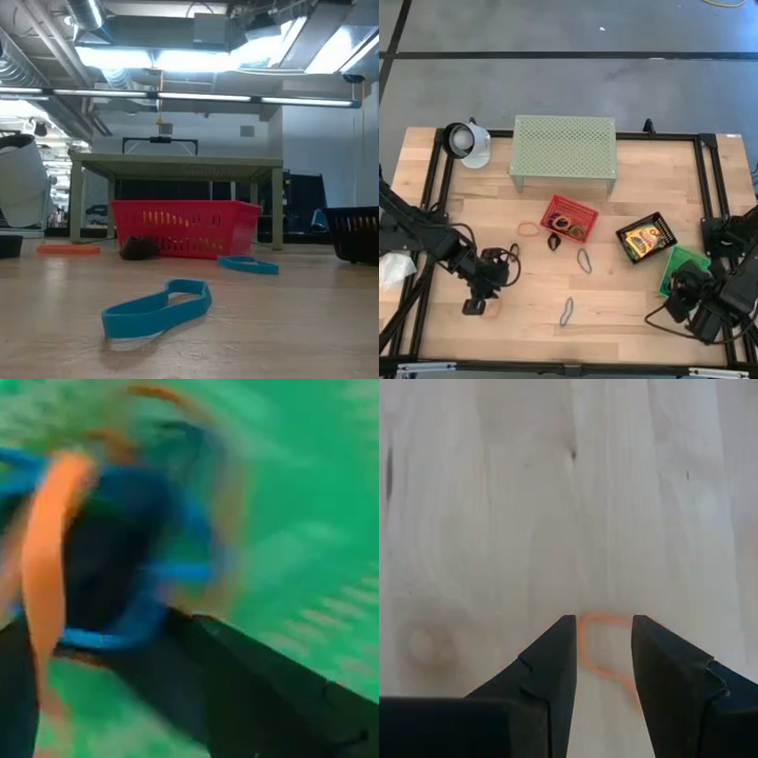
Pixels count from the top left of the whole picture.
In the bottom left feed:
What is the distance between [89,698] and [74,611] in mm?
34

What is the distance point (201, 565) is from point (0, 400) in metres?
0.09

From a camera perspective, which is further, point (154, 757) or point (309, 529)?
point (309, 529)

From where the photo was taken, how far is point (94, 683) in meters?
0.16

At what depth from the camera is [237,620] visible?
7.17 inches

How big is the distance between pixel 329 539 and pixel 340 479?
19 mm

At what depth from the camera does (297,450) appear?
18.0 centimetres

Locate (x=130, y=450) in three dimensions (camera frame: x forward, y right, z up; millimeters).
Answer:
(163, -18, 36)

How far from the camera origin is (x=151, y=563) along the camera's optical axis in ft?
0.50

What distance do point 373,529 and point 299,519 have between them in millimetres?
25

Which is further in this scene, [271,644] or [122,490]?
[271,644]

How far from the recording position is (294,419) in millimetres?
178

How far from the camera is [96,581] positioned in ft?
0.47

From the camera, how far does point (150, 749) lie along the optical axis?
0.491ft

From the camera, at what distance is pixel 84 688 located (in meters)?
0.16

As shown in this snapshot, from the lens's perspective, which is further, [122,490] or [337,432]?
[337,432]

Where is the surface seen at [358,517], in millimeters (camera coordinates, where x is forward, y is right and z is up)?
(188, 53, 17)
